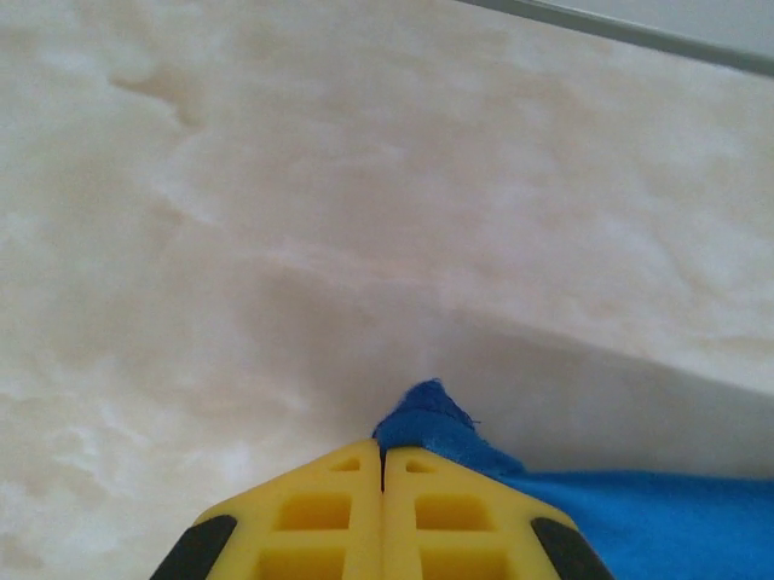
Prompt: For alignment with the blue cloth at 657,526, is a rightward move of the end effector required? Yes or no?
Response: yes

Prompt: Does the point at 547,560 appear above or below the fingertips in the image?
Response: below

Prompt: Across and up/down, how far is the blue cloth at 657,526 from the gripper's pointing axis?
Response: 6.4 cm right / 2.5 cm down

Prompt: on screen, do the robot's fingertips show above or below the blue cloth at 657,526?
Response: above

